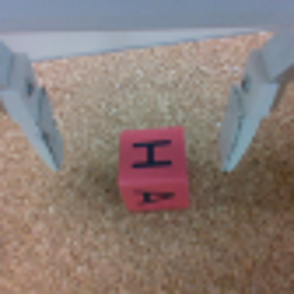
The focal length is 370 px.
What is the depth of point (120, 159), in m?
0.19
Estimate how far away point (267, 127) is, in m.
0.24
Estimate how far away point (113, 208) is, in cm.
21.7
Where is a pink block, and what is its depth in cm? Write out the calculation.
Position in the image: (152, 173)
Endpoints: (154, 131), (154, 208)
Size in pixels = 208 − 131 = 77 px
Real size ≈ 4.2 cm
Distance from the camera = focal length × real size / size in pixels = 370 × 4.2 / 77 = 20.2 cm
